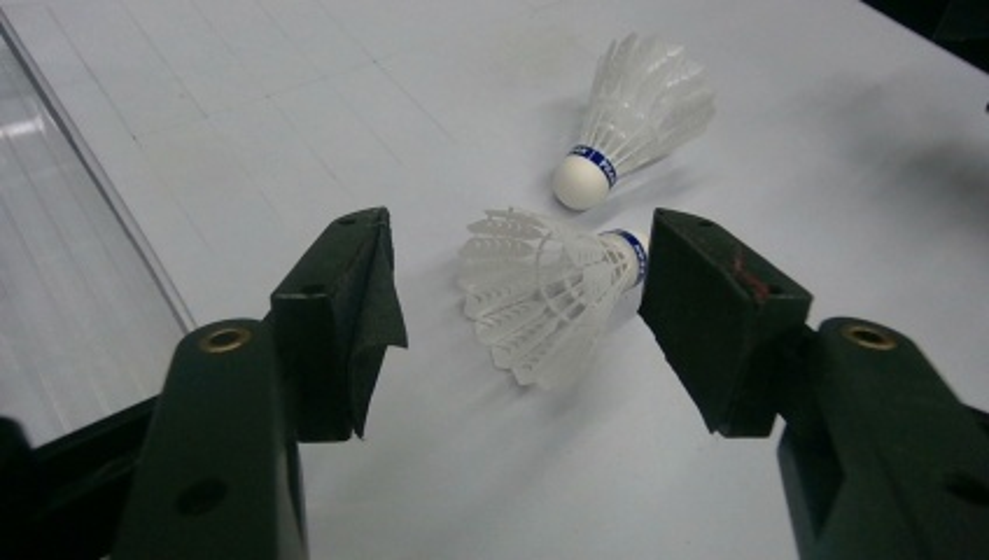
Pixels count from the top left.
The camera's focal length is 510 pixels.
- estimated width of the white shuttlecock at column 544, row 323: 5.7 cm
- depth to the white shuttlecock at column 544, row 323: 20.2 cm
